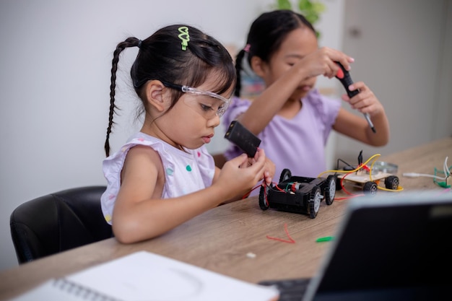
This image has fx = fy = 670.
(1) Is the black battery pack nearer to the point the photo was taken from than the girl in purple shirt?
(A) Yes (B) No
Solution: A
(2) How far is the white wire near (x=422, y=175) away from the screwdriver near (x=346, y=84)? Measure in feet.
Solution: 1 ft
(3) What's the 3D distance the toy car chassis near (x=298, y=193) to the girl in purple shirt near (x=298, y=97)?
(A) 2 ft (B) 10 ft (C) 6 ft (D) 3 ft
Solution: A
